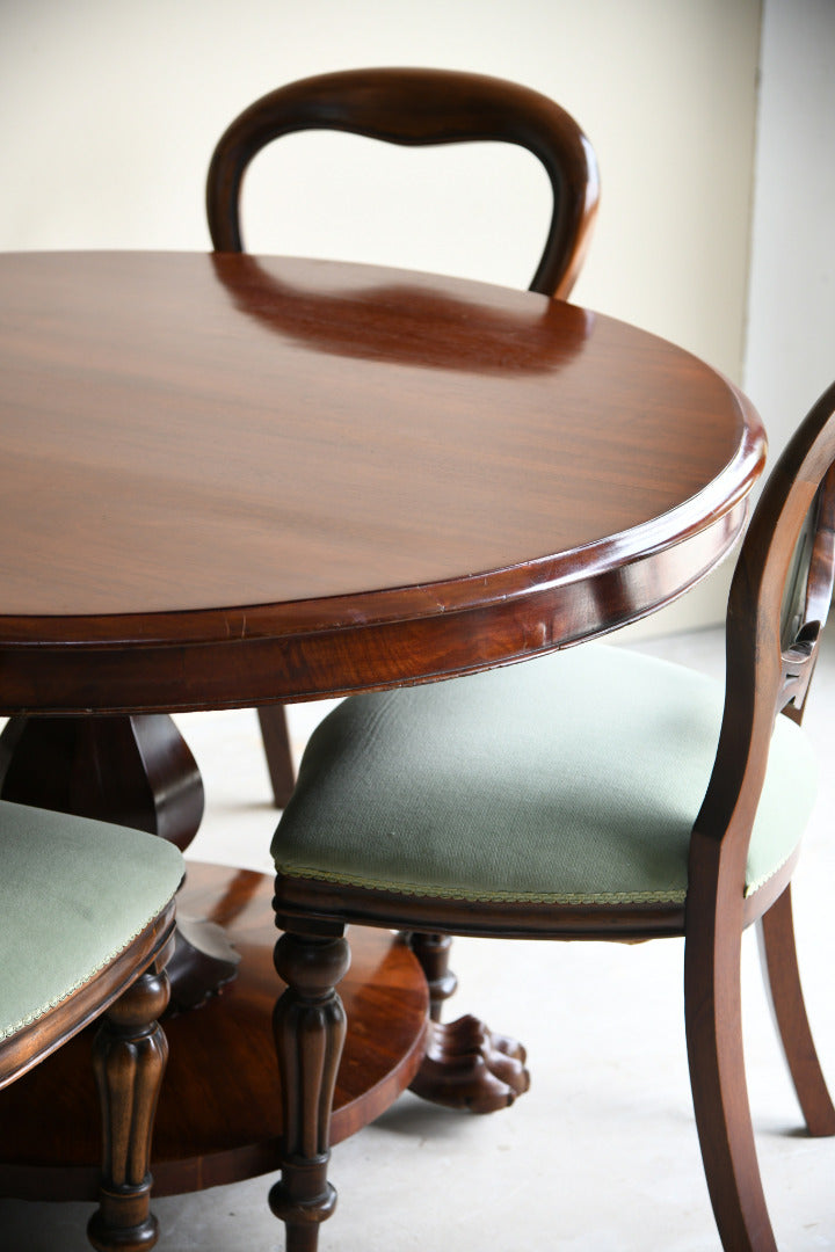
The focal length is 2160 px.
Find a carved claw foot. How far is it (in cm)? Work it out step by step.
Pixel: (471, 1067)
Endpoints: (423, 1061), (530, 1077)
Apparent span = √((530 - 423)² + (1077 - 1061)²) = 108 px
Actual span ≈ 11.0 cm
Depth = focal length · actual span / apparent span = 2160 · 11.0 / 108 = 220.0 cm
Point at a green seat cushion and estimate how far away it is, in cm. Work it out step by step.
Pixel: (531, 784)
Endpoints: (287, 807), (813, 765)
Apparent span = √((813 - 287)² + (807 - 765)²) = 528 px
Actual span ≈ 45.3 cm
Depth = focal length · actual span / apparent span = 2160 · 45.3 / 528 = 185.3 cm
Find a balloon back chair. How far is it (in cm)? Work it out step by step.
Pixel: (411, 124)
Endpoints: (276, 800), (445, 74)
Apparent span = √((445 - 276)² + (800 - 74)²) = 745 px
Actual span ≈ 85.4 cm
Depth = focal length · actual span / apparent span = 2160 · 85.4 / 745 = 247.6 cm
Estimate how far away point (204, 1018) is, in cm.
216.9
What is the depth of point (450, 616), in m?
1.57
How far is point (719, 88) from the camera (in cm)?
328.0
